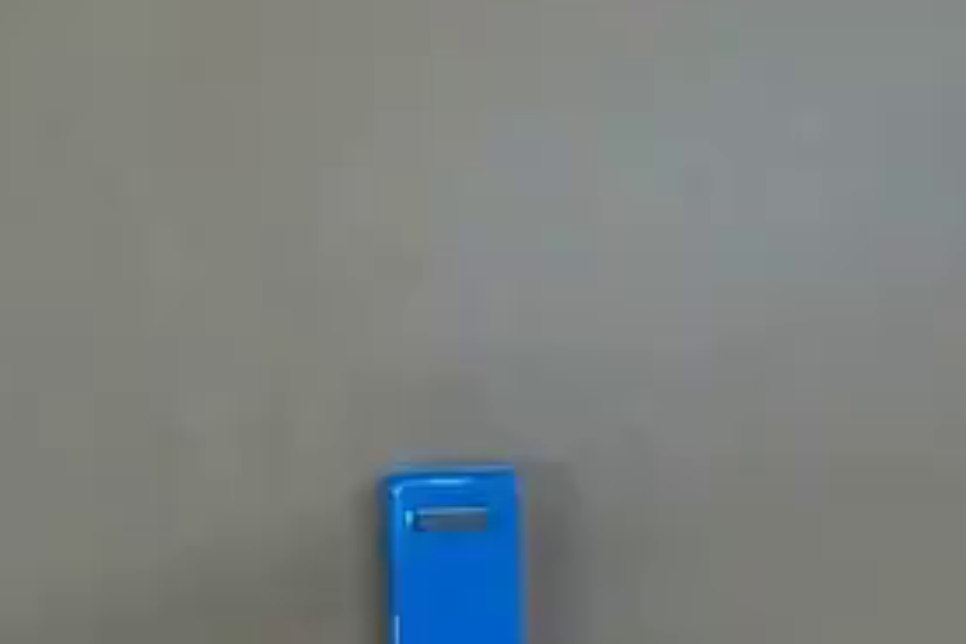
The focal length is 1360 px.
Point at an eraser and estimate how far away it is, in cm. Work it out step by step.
Pixel: (456, 600)
Edges: (387, 607), (527, 602)
Size in pixels = sqrt((527 - 387)^2 + (607 - 602)^2) = 140 px
Physical size: about 5.5 cm
Depth = focal length * physical size / size in pixels = 1360 * 5.5 / 140 = 53.4 cm
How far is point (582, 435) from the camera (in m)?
0.564
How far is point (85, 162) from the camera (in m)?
0.554
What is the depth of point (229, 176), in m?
0.554
